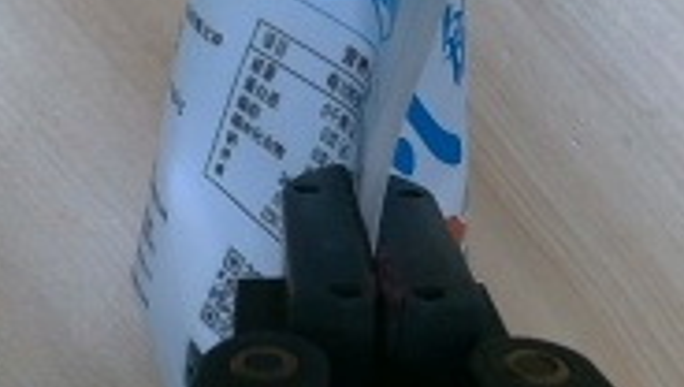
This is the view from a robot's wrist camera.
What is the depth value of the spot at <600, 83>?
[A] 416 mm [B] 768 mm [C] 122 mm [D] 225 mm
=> D
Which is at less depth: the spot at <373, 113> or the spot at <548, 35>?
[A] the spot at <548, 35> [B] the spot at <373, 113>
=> B
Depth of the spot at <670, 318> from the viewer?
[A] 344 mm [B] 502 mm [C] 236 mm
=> C
